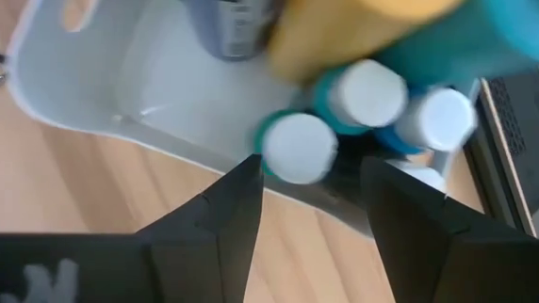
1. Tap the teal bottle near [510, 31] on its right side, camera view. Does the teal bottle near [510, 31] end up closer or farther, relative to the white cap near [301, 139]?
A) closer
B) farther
A) closer
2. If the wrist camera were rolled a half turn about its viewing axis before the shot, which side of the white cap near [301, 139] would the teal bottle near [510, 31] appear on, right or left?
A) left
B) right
A) left
